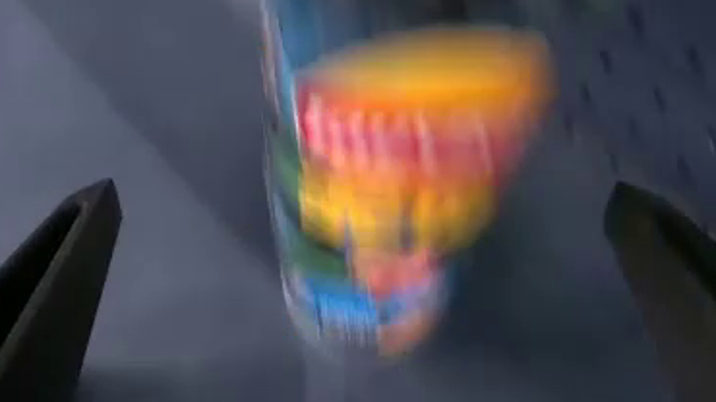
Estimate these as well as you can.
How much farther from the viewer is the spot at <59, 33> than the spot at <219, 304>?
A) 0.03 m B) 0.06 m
B
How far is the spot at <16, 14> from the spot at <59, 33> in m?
0.03 m
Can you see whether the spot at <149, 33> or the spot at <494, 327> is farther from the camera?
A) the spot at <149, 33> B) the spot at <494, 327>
A
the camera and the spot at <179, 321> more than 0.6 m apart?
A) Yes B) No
B
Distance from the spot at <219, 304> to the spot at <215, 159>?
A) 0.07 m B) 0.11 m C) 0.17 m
A
